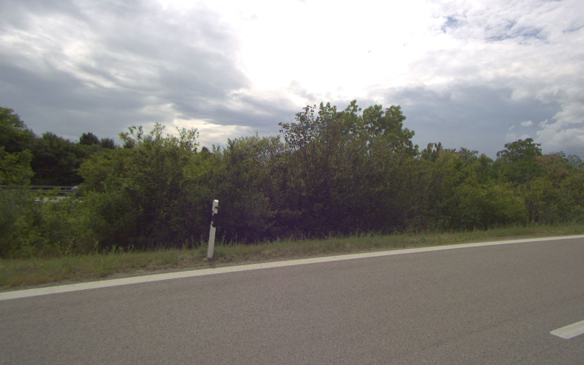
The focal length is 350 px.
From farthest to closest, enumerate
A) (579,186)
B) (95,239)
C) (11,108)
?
(11,108), (579,186), (95,239)

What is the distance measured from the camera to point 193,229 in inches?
466

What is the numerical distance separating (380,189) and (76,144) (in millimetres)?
62382

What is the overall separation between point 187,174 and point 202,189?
4.13 metres

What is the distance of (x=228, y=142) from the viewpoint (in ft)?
54.8

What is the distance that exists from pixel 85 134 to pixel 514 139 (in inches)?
3426

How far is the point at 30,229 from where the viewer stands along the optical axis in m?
11.5

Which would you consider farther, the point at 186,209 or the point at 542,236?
the point at 186,209

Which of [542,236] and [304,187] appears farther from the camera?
[304,187]

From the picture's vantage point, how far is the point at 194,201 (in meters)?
11.5

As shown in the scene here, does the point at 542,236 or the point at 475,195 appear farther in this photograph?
the point at 475,195

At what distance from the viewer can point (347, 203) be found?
1346 cm

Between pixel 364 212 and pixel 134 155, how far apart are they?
359 inches

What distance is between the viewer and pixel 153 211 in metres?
11.8

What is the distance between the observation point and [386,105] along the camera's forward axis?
75.9 feet

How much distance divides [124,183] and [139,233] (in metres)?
1.72

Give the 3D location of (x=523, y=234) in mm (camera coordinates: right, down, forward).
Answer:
(6470, 1405, 9932)

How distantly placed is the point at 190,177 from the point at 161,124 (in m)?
2.37

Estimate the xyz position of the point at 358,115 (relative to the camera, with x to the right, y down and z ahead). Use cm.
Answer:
(463, -453, 2433)

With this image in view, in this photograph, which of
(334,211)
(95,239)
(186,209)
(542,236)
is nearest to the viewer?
(542,236)

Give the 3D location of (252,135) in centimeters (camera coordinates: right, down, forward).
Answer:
(-197, -225, 1736)

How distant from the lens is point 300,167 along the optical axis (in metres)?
14.1

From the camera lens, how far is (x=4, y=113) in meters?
51.4
